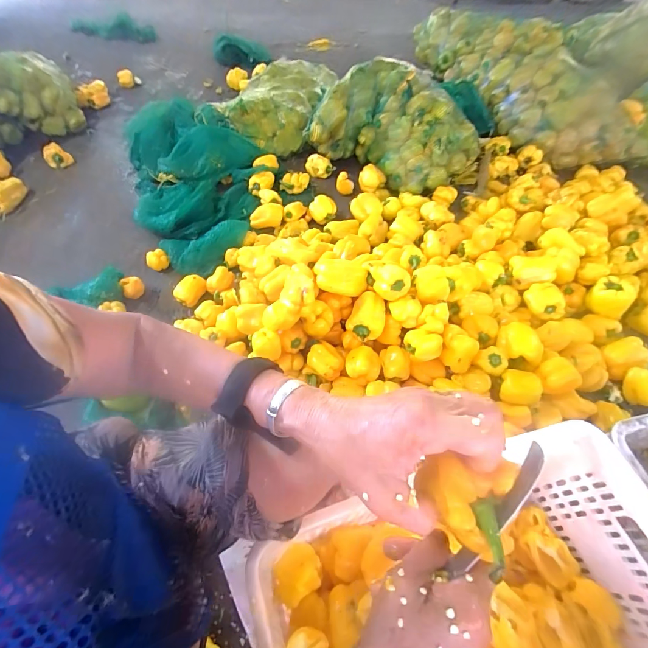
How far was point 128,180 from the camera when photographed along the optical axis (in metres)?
1.406

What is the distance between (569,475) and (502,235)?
2.544ft

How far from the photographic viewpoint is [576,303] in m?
1.011

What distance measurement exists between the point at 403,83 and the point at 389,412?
56.16 inches

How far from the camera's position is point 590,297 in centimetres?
96.8

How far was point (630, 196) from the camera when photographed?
50.93 inches

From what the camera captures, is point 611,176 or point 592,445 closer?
point 592,445

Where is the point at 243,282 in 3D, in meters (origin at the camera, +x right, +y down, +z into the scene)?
(-0.214, -0.111, 0.942)

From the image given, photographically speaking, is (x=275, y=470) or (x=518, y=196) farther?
(x=518, y=196)

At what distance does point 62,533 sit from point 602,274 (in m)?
1.233

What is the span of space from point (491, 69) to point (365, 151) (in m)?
0.803

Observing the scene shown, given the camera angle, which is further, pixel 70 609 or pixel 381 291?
pixel 381 291

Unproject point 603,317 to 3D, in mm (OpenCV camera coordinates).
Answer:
(749, -17, 947)

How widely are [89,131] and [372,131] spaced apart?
1.272 m

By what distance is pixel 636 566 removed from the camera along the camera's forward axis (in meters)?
0.494

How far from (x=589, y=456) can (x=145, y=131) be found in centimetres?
185.8

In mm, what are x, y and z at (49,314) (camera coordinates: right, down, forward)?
(-187, -6, 240)

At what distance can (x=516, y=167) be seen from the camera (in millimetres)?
1463

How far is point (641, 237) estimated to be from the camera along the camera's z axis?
3.798 feet

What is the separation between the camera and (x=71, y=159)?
146.3 centimetres

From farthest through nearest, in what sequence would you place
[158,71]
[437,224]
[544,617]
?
[158,71] > [437,224] > [544,617]

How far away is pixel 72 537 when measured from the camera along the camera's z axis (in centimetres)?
22.0

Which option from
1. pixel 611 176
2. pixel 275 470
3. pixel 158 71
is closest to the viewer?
pixel 275 470
